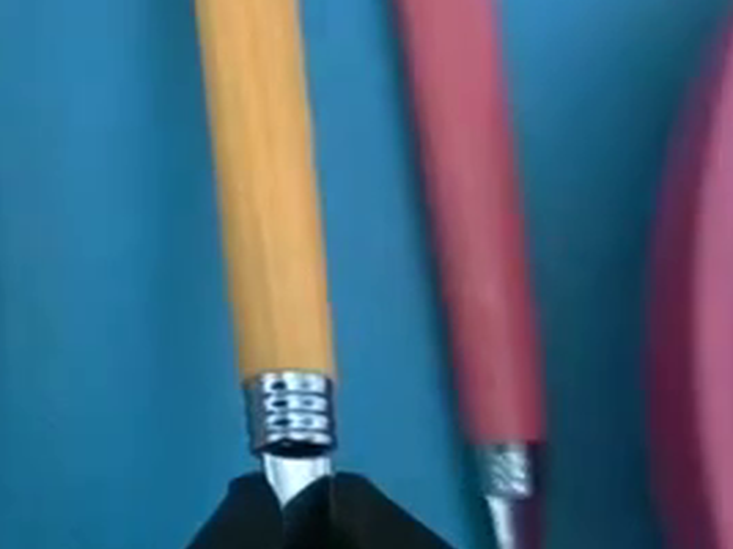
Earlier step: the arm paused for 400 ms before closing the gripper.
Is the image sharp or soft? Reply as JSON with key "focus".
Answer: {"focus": "soft"}
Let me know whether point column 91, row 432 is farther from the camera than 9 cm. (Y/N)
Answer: Y
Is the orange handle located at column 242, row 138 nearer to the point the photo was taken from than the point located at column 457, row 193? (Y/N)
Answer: Y
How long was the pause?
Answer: 400 ms
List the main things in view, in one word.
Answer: Handles
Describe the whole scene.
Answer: Two long handles, one orange-yellow and one pinkish red, lie side by side on a blue surface, each with a silver metal collar at its lower end. Part of a curved pink object shows at the right edge. Dark gripper tips are at the bottom, by the orange-yellow one.
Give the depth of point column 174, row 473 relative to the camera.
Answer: roughly 13.1 cm
